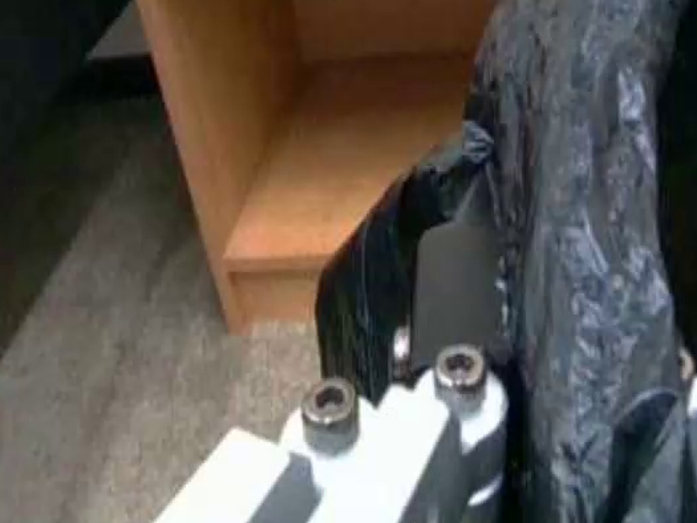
| point (574, 98) depth (from camera) | 9.5 cm. |
| point (222, 231) z distance from camera | 61.4 cm. |
| point (203, 89) depth estimate | 57.9 cm. |
